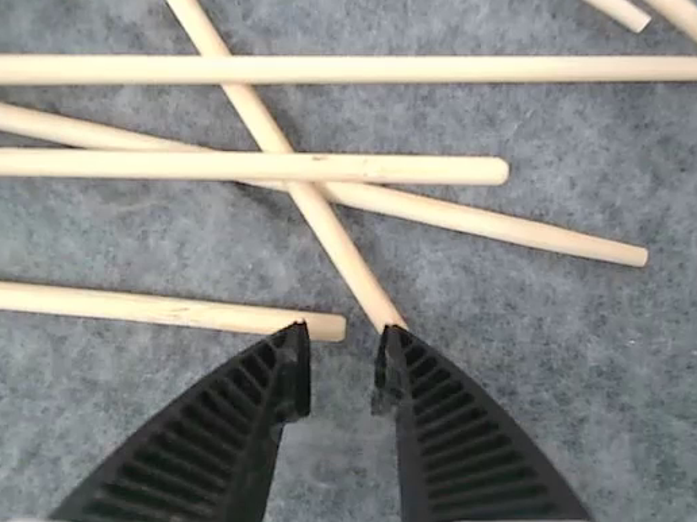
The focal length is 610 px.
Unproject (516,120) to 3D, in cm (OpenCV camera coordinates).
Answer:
(4.0, -3.3, 14.3)

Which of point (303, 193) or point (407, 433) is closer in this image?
point (407, 433)

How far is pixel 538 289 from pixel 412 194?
36 mm

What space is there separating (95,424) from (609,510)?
113 millimetres

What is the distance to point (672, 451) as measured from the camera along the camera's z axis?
0.14m

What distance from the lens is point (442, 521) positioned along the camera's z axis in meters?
0.08

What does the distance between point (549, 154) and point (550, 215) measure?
1.4 cm

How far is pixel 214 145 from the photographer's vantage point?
0.451 ft

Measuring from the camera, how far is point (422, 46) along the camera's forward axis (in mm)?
142

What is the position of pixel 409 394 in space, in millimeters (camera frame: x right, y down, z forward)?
(10, 23, 104)

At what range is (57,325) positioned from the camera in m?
0.13

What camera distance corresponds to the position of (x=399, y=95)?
0.461 ft

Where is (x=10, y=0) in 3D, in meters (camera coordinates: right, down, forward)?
(-0.076, -0.059, 0.138)

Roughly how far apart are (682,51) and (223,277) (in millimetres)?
122

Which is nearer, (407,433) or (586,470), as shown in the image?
(407,433)

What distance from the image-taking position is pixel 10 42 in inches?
5.39

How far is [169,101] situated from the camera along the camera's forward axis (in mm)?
138

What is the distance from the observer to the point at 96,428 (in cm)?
13.1

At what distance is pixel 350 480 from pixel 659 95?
11.5 cm

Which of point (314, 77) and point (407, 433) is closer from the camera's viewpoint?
point (407, 433)

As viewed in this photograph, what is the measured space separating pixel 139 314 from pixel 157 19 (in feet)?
0.22
